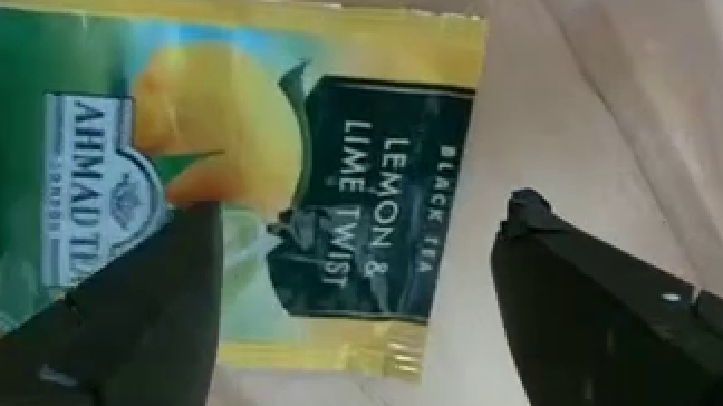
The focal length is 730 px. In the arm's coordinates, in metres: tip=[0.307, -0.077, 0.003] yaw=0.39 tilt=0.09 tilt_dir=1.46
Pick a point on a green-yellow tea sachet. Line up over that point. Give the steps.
Green-yellow tea sachet: pixel (230, 177)
Where the gripper would land: (366, 213)
Offset right in the image ≈ -0.022 m
Offset up in the image ≈ 0.008 m
Image right, in the arm's axes = (cos(yaw), sin(yaw)) = (cos(0.39), sin(0.39)) = (0.925, 0.380)
Image up, in the arm's axes = (-sin(yaw), cos(yaw)) = (-0.380, 0.925)
Move = offset right × image right + offset up × image up = -0.022 × (0.925, 0.380) + 0.008 × (-0.380, 0.925) = (-0.023, -0.001) m
Target = tip + move = (0.307, -0.077) + (-0.023, -0.001) = (0.284, -0.078) m
Distance to move = √((-0.023)² + (-0.001)²) = 0.023 m
Lined up before the move (within 0.02 m)? 0.023 ≥ 0.02, so no
